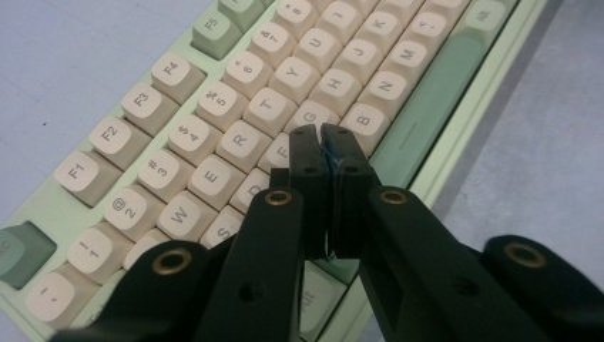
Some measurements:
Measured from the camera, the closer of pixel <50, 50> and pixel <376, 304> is pixel <376, 304>.
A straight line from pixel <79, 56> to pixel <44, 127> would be 5.3 cm long.
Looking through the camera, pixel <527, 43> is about 16.2 cm away.
